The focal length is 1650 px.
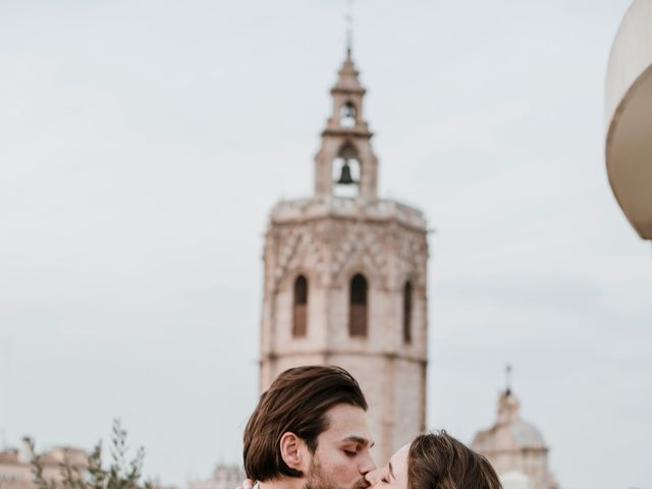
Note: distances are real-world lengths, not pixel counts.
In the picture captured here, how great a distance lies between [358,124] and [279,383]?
41.6 m

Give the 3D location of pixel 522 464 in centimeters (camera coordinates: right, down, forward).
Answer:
(479, 537, 4041)

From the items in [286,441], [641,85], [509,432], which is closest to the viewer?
[641,85]

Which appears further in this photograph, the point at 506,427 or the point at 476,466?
the point at 506,427

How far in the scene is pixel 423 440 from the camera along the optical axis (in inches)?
117

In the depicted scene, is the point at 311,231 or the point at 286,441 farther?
the point at 311,231

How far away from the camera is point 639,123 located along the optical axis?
2820mm

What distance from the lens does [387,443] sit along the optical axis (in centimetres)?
4356

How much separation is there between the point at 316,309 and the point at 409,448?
135 feet

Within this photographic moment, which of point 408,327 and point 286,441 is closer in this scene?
point 286,441

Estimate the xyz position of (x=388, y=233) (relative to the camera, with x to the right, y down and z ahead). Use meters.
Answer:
(1.67, -0.29, 44.16)

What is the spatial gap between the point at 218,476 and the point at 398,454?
27693 mm

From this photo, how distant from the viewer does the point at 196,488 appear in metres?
19.5

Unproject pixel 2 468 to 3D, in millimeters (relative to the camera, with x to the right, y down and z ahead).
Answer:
(-9870, 6823, 50438)

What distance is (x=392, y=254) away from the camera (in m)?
43.9

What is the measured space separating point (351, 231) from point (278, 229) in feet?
6.69

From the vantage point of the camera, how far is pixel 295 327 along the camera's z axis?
1754 inches

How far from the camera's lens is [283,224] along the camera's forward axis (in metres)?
44.7

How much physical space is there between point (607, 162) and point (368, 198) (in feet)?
135

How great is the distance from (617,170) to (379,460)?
38485 mm

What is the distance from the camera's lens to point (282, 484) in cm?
324

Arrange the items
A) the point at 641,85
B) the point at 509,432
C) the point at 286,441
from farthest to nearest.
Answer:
the point at 509,432, the point at 286,441, the point at 641,85

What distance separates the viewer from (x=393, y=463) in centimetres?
296
